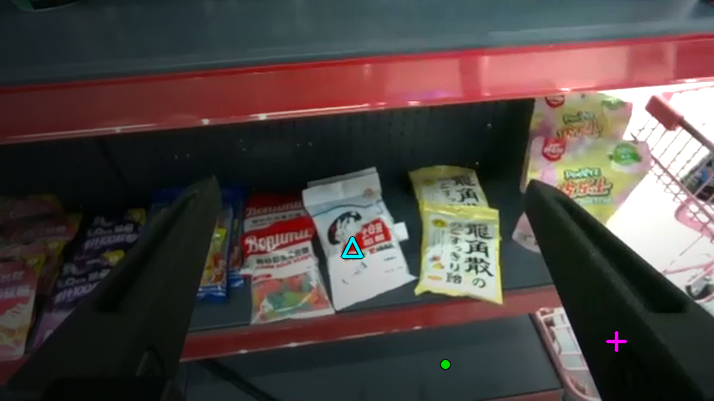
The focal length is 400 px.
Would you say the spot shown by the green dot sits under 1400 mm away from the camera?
Yes.
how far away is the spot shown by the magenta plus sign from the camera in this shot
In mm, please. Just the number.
87
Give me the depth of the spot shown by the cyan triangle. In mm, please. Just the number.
641
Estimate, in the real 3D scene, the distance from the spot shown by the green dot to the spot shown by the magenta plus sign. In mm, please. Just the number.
941
